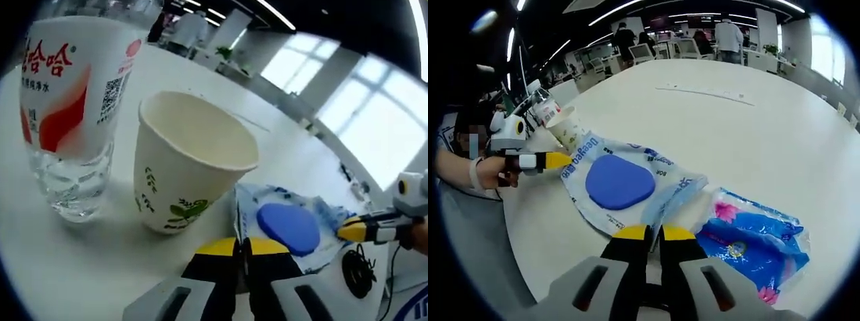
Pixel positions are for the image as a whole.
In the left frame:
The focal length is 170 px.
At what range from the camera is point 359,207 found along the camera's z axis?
492 mm

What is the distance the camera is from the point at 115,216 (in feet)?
0.327

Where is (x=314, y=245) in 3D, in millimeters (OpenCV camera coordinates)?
(118, 103, 154)

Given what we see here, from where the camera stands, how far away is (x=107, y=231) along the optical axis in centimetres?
8.9

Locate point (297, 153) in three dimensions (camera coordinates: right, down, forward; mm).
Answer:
(252, -22, 463)

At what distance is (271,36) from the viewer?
3.800 metres

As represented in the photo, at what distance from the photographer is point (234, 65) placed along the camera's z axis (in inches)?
120.49

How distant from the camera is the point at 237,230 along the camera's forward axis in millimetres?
129

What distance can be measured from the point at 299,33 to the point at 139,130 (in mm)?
4966

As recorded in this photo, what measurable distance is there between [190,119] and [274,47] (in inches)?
196.93

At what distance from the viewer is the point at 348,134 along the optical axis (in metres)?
1.840

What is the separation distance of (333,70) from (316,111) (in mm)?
952

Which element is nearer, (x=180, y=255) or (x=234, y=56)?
(x=180, y=255)

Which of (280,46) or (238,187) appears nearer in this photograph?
(238,187)

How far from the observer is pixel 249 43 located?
15.243 feet

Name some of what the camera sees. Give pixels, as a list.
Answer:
- red-and-white label [73, 108]

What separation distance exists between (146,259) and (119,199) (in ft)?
0.162

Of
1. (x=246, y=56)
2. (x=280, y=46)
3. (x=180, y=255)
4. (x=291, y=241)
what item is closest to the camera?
(x=180, y=255)
